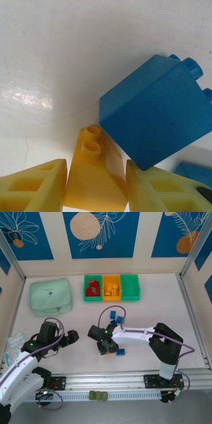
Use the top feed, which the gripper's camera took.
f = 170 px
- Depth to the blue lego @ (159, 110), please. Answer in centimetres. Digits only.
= 7
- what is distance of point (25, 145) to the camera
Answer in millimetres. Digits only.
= 109
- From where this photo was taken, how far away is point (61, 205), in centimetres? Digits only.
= 8
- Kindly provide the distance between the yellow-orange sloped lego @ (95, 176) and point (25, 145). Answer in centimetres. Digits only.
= 6
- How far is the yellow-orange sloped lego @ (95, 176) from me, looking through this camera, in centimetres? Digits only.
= 8
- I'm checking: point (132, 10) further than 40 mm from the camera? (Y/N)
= Y
